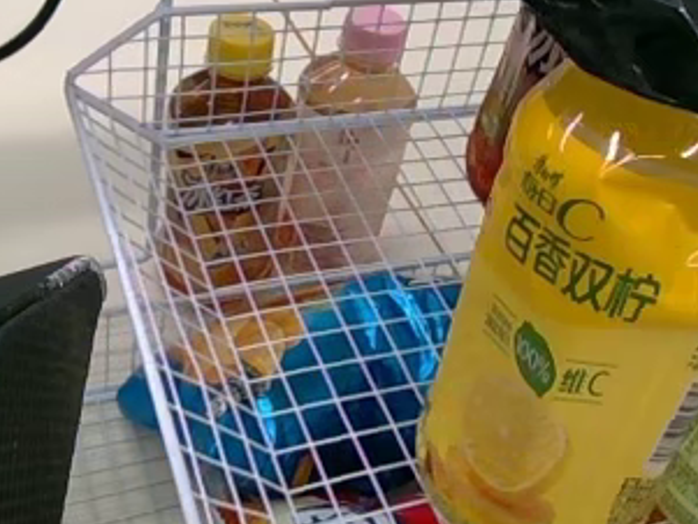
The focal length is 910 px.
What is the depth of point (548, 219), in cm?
17.1
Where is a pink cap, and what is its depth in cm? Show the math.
Location: (374, 35)
Opposite edges: (342, 35), (406, 35)
Size in the image = 406 − 342 = 64 px
Physical size ≈ 3.0 cm
Distance from the camera = focal length × physical size / size in the image = 910 × 3.0 / 64 = 42.7 cm
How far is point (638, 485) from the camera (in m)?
0.206
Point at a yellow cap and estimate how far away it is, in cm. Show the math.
Location: (240, 40)
Opposite edges: (241, 15), (241, 79)
Size in the image = 79 − 15 = 64 px
Physical size ≈ 2.9 cm
Distance from the camera = focal length × physical size / size in the image = 910 × 2.9 / 64 = 41.2 cm
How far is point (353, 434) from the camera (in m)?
0.319
